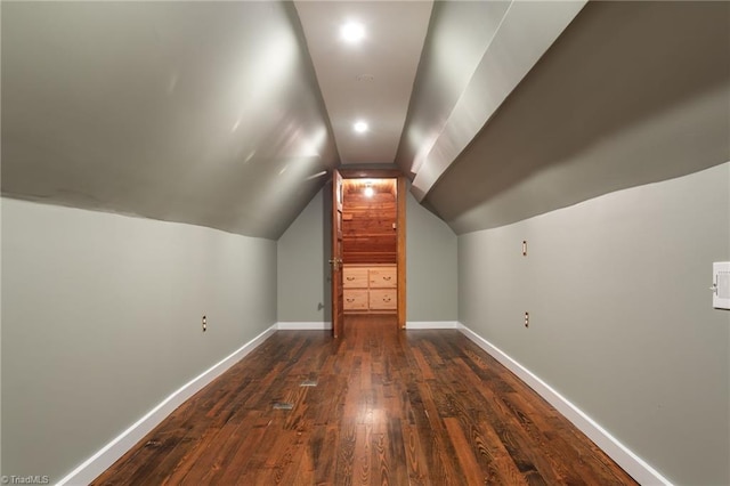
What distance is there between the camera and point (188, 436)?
2.40m

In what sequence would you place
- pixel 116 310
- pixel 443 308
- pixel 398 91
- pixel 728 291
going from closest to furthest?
pixel 728 291
pixel 116 310
pixel 398 91
pixel 443 308

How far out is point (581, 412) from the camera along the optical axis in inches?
96.7

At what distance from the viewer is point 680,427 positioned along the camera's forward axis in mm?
1670

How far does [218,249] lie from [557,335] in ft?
8.35

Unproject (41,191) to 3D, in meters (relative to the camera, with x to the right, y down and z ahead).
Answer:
(-1.14, -0.18, 1.64)

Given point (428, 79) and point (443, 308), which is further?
point (443, 308)

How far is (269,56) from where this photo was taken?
2.30 meters

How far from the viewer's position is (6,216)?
1523mm

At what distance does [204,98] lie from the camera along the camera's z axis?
208cm

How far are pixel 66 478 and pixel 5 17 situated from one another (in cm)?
160

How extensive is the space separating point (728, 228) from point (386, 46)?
1.91 metres

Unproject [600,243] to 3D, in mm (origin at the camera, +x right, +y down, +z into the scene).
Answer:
(1150, 3, 2273)

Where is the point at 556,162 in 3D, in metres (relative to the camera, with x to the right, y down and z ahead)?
(0.96, -0.40, 2.34)

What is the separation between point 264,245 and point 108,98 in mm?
3843

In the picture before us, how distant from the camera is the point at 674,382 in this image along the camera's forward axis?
5.59ft

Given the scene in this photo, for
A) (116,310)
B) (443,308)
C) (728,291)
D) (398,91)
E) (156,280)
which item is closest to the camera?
(728,291)

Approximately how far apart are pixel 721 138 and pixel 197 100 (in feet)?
6.35

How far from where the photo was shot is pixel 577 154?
6.94 ft

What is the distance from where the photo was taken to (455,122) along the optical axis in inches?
111

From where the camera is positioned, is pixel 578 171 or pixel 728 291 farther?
pixel 578 171

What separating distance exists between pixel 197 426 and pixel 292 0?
2.23m

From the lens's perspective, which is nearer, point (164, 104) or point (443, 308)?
point (164, 104)
